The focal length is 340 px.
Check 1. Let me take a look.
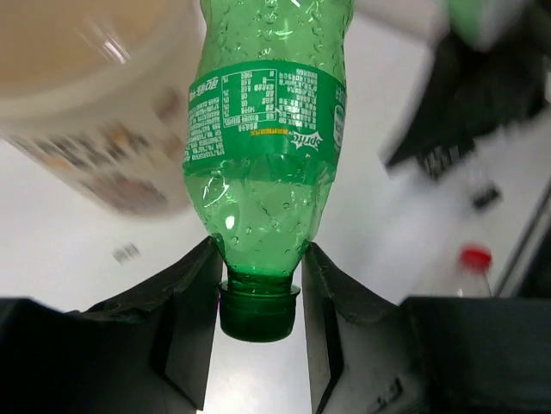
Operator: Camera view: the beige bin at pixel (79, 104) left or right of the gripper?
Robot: Left.
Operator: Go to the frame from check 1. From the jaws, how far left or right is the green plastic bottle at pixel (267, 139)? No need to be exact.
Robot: 3 millimeters to the right.
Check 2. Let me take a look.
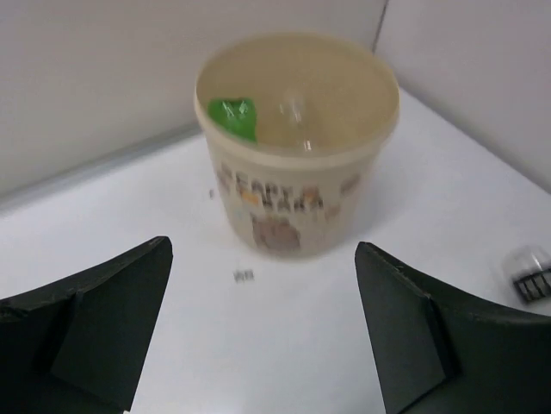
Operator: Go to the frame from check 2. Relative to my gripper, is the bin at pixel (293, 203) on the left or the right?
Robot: Right.
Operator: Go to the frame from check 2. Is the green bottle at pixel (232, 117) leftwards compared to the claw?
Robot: Yes.
